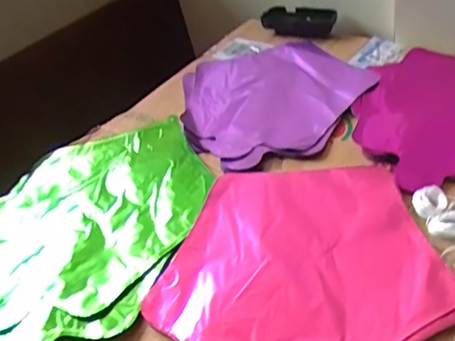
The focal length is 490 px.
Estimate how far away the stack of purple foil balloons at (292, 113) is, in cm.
61.2
